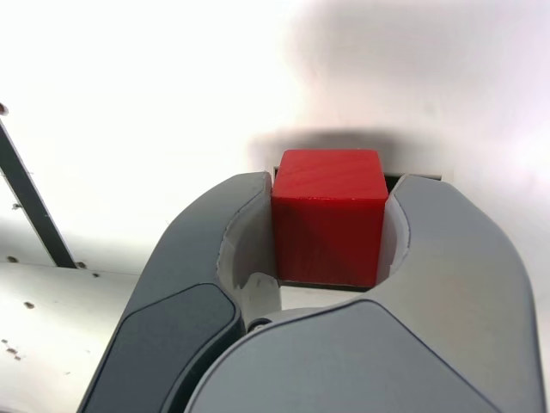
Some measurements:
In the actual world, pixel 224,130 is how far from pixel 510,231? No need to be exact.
7 inches
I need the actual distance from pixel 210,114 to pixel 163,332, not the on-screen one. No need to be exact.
6 inches
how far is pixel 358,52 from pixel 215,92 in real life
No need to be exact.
3 inches
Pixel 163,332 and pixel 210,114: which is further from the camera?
Pixel 210,114
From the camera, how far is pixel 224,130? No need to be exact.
8 inches
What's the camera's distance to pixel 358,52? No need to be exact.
6 inches
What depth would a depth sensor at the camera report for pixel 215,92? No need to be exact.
7 inches
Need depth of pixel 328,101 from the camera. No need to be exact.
7 inches
